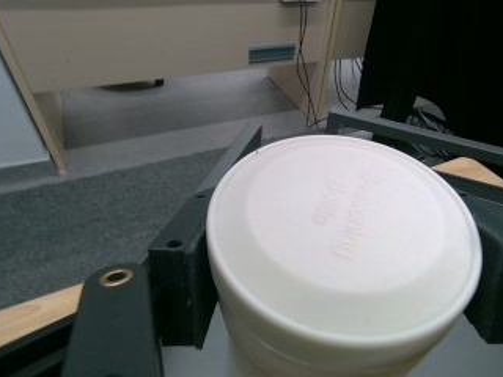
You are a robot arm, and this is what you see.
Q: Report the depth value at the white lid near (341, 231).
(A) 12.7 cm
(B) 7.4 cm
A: (B)
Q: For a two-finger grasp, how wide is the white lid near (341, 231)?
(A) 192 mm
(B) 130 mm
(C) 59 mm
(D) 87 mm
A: (C)
